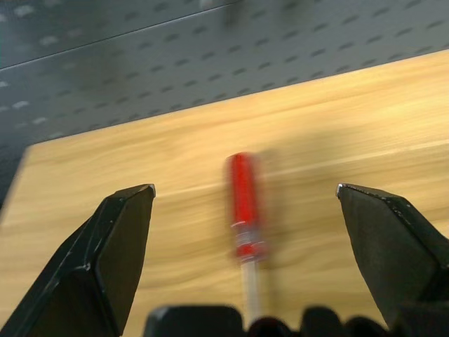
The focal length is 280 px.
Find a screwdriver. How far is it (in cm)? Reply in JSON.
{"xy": [247, 221], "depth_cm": 19.9}
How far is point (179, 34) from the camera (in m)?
0.23
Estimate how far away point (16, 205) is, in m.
0.30
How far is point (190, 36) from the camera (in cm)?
23.2
